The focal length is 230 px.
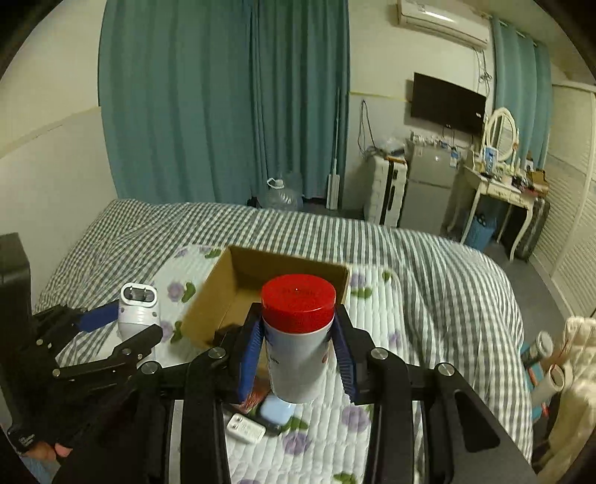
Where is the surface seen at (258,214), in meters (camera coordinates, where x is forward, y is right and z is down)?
(0.687, -0.120, -0.109)

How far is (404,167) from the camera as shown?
1.545m

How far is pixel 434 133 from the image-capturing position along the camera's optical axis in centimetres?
162.3

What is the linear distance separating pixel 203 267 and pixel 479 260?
0.733 meters

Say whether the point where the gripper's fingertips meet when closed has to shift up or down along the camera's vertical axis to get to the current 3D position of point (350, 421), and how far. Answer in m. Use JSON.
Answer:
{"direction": "down", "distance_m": 0.225}

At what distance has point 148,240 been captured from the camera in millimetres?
563

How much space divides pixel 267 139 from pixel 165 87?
52.54 inches

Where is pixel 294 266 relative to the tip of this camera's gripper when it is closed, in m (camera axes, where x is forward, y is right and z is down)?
(0.275, -0.008, -0.008)

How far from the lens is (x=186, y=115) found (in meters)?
1.137

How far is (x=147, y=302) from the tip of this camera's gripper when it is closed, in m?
0.137

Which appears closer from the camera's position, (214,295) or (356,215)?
(214,295)

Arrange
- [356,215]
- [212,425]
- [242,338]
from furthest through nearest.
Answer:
[356,215], [242,338], [212,425]

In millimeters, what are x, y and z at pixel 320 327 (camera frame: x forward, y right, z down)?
(101, 11, 35)

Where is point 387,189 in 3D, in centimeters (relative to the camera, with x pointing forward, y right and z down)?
(168.1, 71.1, -48.1)

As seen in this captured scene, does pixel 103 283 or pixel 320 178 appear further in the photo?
pixel 320 178

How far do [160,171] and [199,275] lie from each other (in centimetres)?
97.8

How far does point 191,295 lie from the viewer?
0.458 metres

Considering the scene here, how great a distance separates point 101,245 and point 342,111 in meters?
2.084

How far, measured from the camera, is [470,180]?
59.53 inches

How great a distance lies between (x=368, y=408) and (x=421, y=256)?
1.252ft

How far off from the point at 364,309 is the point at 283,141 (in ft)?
6.984

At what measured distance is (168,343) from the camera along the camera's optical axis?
368 mm

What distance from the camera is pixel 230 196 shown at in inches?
75.30

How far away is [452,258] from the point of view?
48.1cm

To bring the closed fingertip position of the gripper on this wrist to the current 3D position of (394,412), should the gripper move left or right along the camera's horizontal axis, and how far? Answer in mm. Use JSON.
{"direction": "right", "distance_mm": 26}

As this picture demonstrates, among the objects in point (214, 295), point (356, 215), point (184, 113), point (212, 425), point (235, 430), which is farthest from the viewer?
point (356, 215)

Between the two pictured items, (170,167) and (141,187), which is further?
(170,167)
